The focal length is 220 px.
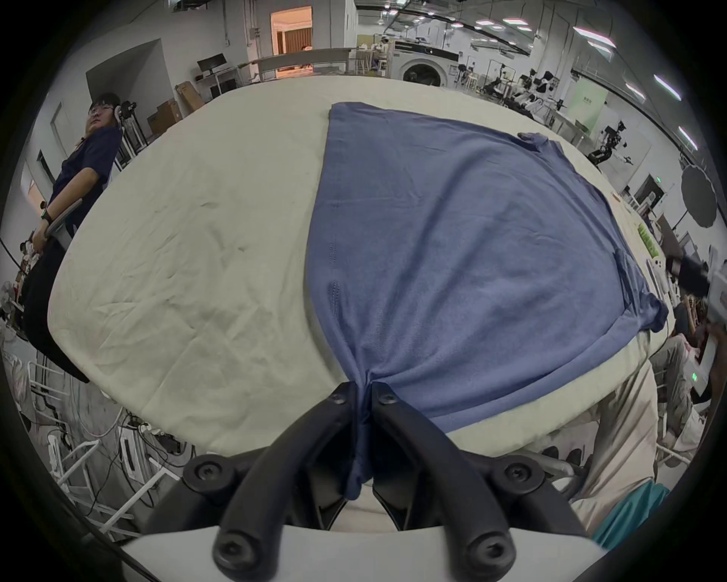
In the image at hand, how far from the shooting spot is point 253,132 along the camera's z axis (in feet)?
0.853

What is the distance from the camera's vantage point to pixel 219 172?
0.206m

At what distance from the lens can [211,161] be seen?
21.7 cm

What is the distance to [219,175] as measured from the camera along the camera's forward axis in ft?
0.672

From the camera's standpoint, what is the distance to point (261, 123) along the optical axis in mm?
280
